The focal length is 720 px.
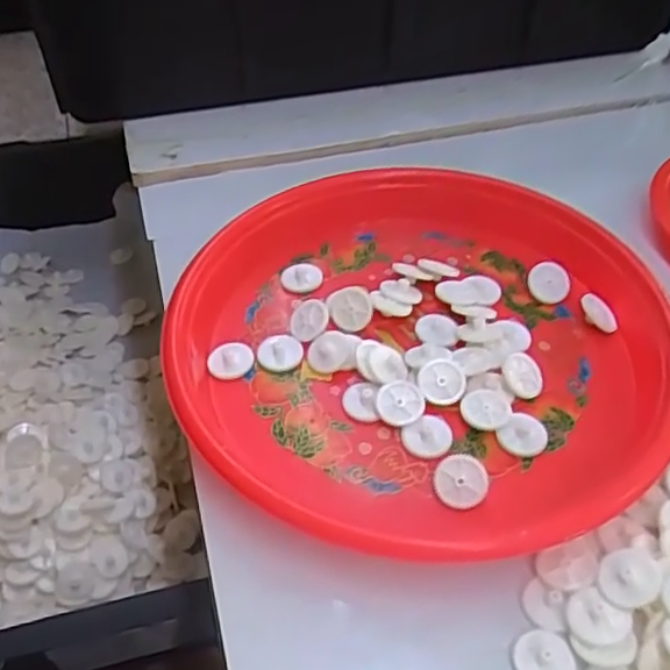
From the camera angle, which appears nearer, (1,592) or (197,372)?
(197,372)

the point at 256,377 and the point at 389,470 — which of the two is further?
the point at 256,377

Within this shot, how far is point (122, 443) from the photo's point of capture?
1.689 ft

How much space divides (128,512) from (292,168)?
9.95 inches

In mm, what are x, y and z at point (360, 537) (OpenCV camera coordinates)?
(9, 74, 260)

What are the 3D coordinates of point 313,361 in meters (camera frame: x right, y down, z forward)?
(-0.010, 0.013, 0.346)

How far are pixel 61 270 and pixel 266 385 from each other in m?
0.451

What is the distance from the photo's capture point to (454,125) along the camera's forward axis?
490 millimetres

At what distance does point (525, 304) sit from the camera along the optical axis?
38.0 cm

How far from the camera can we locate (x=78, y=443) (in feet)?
1.638

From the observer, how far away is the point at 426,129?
1.604ft

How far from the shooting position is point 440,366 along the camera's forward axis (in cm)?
33.0

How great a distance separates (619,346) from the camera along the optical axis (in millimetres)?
358

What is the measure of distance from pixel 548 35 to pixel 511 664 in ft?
1.501

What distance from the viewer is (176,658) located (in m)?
0.506

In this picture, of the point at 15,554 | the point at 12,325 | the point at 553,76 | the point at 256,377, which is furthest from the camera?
the point at 12,325

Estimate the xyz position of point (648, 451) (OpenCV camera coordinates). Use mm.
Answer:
(127, 47, 289)

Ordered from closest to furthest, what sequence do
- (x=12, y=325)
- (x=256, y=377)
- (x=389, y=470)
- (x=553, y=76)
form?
1. (x=389, y=470)
2. (x=256, y=377)
3. (x=553, y=76)
4. (x=12, y=325)

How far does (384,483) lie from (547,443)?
7.5cm

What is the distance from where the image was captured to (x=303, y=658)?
260 millimetres

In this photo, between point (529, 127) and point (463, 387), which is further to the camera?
point (529, 127)

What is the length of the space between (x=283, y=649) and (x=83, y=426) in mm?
308

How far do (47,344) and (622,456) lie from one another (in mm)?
501
